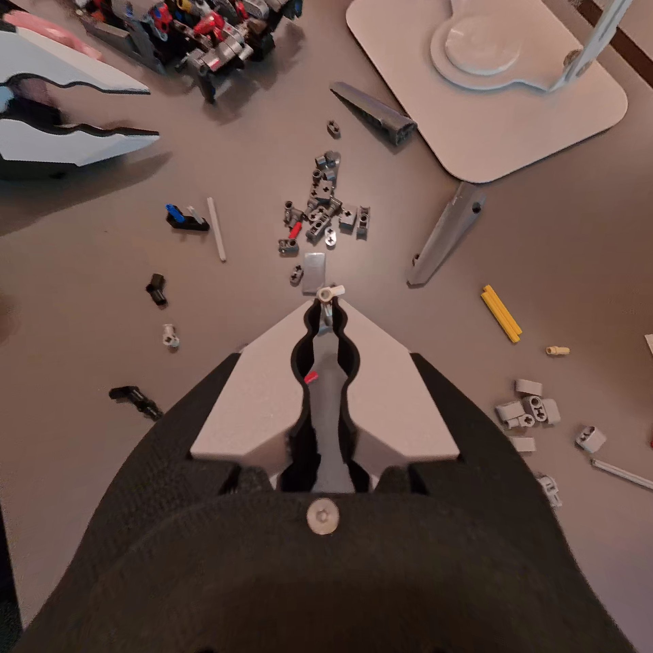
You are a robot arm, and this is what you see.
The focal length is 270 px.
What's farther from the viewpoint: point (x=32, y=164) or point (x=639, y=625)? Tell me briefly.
That would be point (x=32, y=164).
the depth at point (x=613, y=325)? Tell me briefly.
The camera is 0.192 m from point (x=613, y=325).
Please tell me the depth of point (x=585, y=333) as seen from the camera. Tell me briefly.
Roughly 0.192 m from the viewpoint.
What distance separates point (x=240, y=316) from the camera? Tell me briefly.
The depth is 0.203 m.
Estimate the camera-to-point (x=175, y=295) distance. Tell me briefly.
That's 0.208 m.
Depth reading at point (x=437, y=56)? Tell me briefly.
Roughly 0.238 m from the viewpoint.
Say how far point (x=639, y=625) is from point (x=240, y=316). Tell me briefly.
About 0.303 m apart.
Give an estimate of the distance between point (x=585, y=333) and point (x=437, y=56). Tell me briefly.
Just about 0.259 m.
